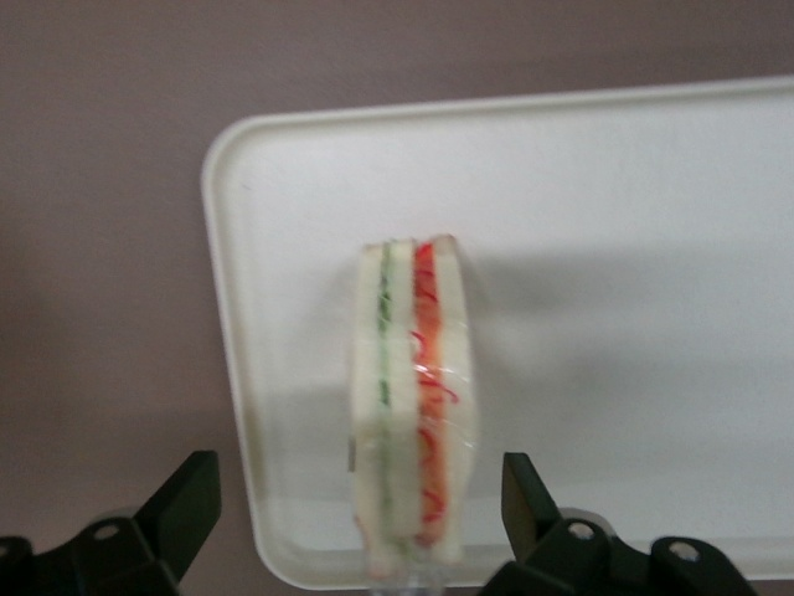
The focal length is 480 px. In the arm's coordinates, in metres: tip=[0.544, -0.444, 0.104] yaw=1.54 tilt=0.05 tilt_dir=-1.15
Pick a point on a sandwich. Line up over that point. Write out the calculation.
Sandwich: pixel (412, 410)
Spot straight below the gripper: (368, 440)
Offset right in the image: about 0.016 m
Offset up in the image: about 0.011 m
Image right, in the arm's axes = (cos(yaw), sin(yaw)) = (cos(1.54), sin(1.54)) = (0.031, 1.000)
Image up, in the arm's axes = (-sin(yaw), cos(yaw)) = (-1.000, 0.031)
Move = offset right * image right + offset up * image up = 0.016 * (0.031, 1.000) + 0.011 * (-1.000, 0.031) = (-0.011, 0.016) m
Goal = tip + move = (0.544, -0.444) + (-0.011, 0.016) = (0.533, -0.428) m
Distance to move = sqrt((-0.011)^2 + 0.016^2) = 0.019 m
Lined up to begin with (within 0.02 m)? 0.019 < 0.02, so yes
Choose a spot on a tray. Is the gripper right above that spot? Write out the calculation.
Tray: pixel (620, 248)
Spot straight below the gripper: (368, 440)
Offset right in the image: about 0.121 m
Offset up in the image: about 0.063 m
Image right, in the arm's axes = (cos(yaw), sin(yaw)) = (cos(1.54), sin(1.54)) = (0.031, 1.000)
Image up, in the arm's axes = (-sin(yaw), cos(yaw)) = (-1.000, 0.031)
Move = offset right * image right + offset up * image up = 0.121 * (0.031, 1.000) + 0.063 * (-1.000, 0.031) = (-0.059, 0.123) m
Goal = tip + move = (0.544, -0.444) + (-0.059, 0.123) = (0.485, -0.321) m
Distance to move = sqrt((-0.059)^2 + 0.123^2) = 0.136 m
Lined up (within 0.02 m)? 0.136 >= 0.02, so no
